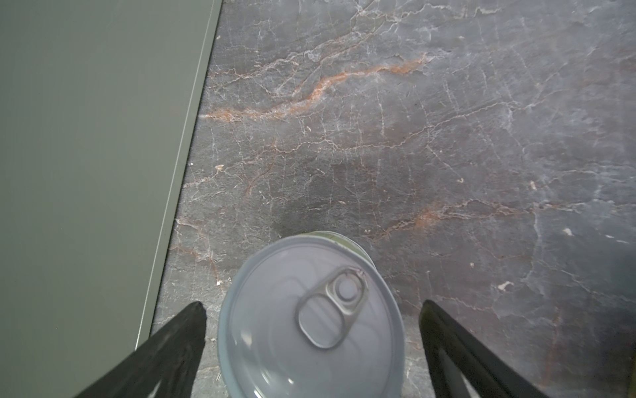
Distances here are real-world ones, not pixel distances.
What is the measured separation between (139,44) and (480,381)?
288mm

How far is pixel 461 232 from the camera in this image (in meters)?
0.139

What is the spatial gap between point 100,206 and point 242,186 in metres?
0.118

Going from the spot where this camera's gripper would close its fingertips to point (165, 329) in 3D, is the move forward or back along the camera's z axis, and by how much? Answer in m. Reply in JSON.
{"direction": "back", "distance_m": 0.021}

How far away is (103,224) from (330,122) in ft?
0.624

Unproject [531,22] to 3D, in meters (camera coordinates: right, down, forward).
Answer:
(0.147, -0.105, 0.149)

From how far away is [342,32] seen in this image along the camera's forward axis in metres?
0.169

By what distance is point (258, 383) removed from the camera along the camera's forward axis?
8.9 cm

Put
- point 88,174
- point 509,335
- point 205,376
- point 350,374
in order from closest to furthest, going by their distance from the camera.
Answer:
point 350,374 < point 509,335 < point 205,376 < point 88,174

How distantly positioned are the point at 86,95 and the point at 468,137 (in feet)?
1.008

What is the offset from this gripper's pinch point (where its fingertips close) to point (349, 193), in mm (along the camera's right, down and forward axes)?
(26, -48, 59)

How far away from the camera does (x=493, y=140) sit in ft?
0.470

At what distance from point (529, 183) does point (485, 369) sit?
0.125 m

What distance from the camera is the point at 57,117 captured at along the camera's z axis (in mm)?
196

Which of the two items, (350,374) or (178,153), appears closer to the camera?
(350,374)

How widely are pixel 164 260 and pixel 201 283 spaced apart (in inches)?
1.30

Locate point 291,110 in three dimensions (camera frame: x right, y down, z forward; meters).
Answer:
(-0.016, -0.056, 0.168)

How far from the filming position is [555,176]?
135 millimetres

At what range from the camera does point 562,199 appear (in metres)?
0.133

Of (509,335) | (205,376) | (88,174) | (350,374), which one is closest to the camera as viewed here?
(350,374)

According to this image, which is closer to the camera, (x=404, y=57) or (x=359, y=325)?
(x=359, y=325)

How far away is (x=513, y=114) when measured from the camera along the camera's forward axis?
0.471 ft

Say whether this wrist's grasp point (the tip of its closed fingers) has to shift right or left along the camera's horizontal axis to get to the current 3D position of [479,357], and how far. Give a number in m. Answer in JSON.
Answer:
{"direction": "right", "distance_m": 0.050}

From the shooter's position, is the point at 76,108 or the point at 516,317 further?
the point at 76,108

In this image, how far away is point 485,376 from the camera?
0.199 ft

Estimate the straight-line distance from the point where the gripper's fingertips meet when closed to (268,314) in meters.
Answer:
0.017

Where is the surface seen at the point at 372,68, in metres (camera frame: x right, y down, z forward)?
(0.044, -0.083, 0.162)
